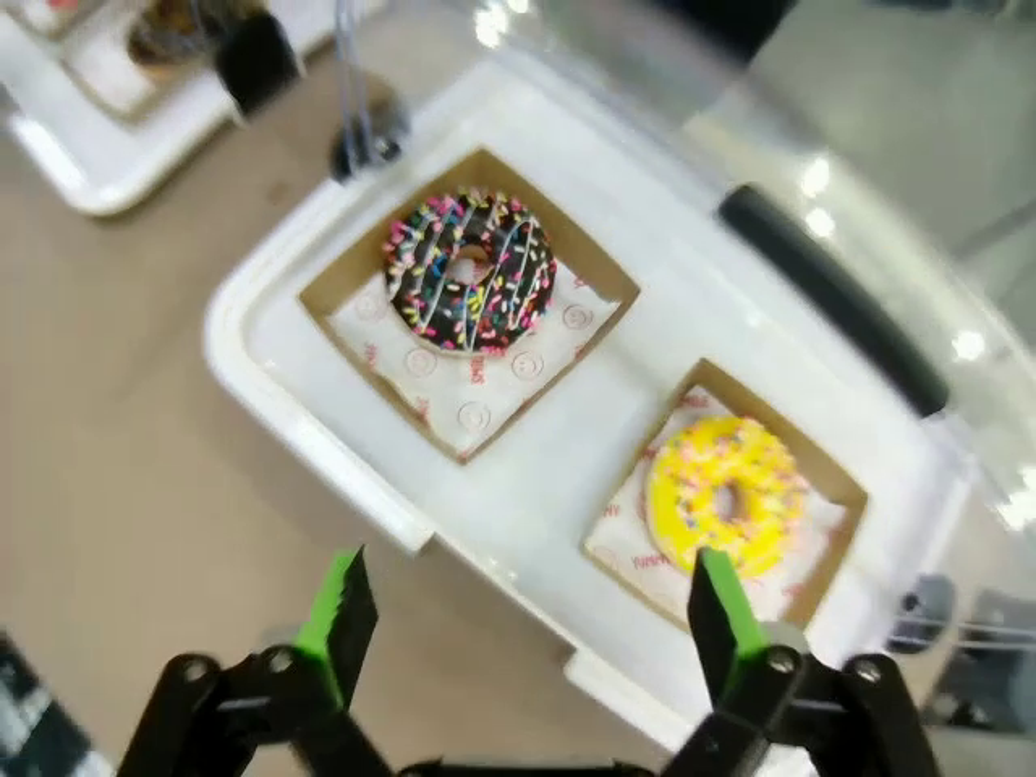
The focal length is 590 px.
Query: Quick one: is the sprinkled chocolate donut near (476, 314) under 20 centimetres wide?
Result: yes
